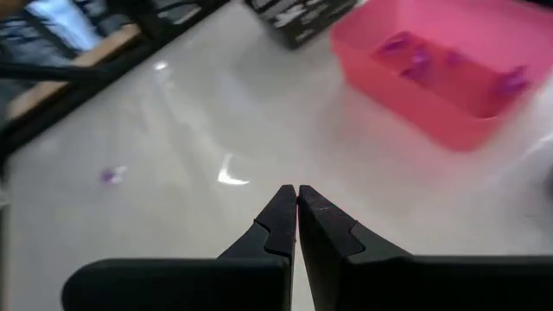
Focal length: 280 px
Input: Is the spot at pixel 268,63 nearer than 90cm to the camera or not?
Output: yes
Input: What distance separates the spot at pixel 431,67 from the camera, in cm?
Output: 31.5cm
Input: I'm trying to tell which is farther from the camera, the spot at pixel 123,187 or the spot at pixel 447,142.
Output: the spot at pixel 123,187
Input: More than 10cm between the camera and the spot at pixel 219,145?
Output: yes
